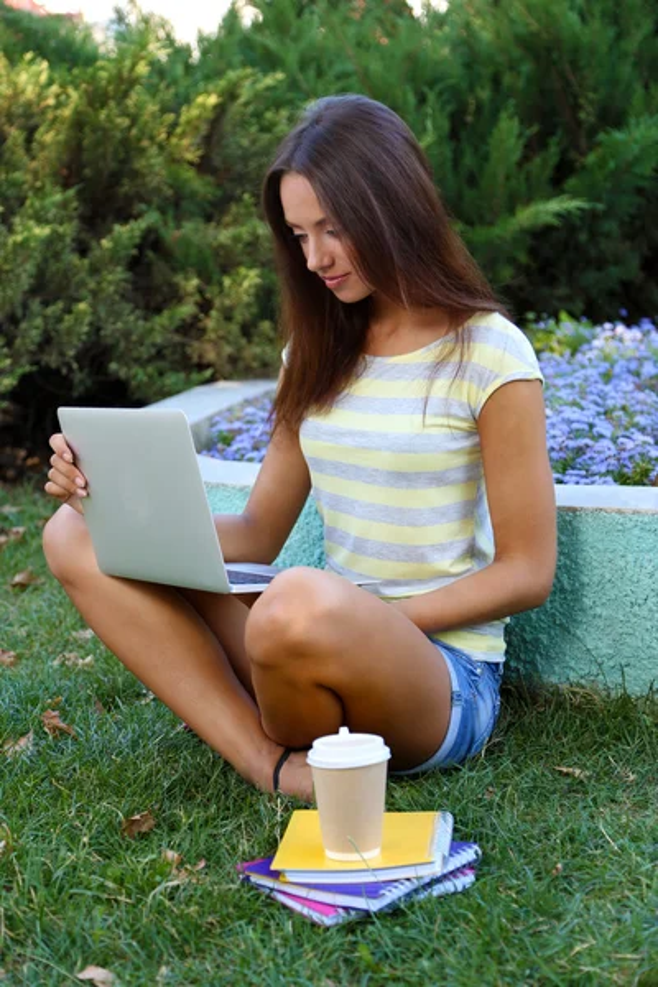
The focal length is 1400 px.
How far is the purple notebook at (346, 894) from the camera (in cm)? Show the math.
Edge pixels: (241, 873), (481, 853)
Real size ≈ 35.5 cm
Apparent size = sqrt((481 - 241)^2 + (873 - 853)^2) = 241 px
Depth = focal length * real size / apparent size = 1400 * 35.5 / 241 = 206.2 cm
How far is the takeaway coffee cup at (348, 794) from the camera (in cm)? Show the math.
Edge pixels: (347, 727), (334, 860)
Real size ≈ 19.4 cm
Apparent size = sqrt((347 - 334)^2 + (860 - 727)^2) = 134 px
Depth = focal length * real size / apparent size = 1400 * 19.4 / 134 = 202.7 cm
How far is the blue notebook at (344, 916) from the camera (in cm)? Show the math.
Edge pixels: (252, 885), (475, 875)
Real size ≈ 33.0 cm
Apparent size = sqrt((475 - 252)^2 + (885 - 875)^2) = 223 px
Depth = focal length * real size / apparent size = 1400 * 33.0 / 223 = 207.2 cm
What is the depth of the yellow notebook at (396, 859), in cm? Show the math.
Edge pixels: (278, 847), (449, 848)
Real size ≈ 25.9 cm
Apparent size = sqrt((449 - 278)^2 + (848 - 847)^2) = 171 px
Depth = focal length * real size / apparent size = 1400 * 25.9 / 171 = 212.0 cm
